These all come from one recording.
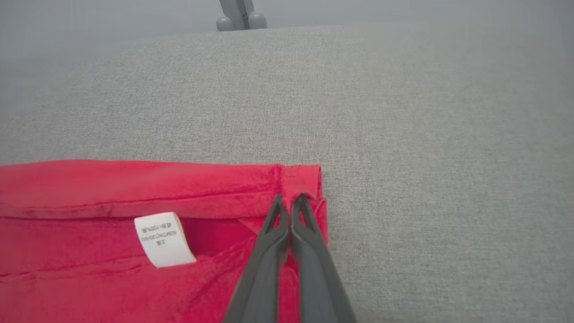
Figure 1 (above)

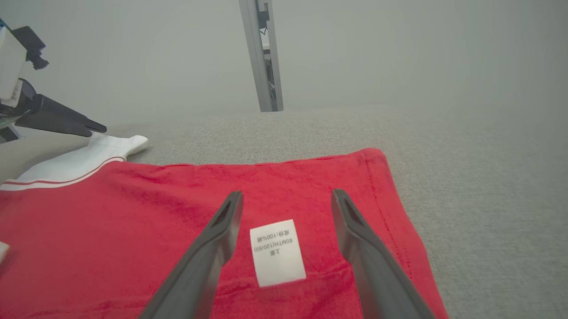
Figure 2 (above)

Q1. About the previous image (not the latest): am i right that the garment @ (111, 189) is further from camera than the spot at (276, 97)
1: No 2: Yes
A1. 1

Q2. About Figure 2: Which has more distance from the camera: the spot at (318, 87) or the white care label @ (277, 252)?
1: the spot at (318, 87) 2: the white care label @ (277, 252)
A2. 1

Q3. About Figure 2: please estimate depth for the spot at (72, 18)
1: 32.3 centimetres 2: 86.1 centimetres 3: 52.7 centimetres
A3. 3

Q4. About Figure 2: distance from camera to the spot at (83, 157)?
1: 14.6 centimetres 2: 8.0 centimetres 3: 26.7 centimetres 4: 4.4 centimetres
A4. 3

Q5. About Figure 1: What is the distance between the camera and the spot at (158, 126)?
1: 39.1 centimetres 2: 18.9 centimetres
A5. 2

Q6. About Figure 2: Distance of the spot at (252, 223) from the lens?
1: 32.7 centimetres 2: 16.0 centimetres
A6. 2

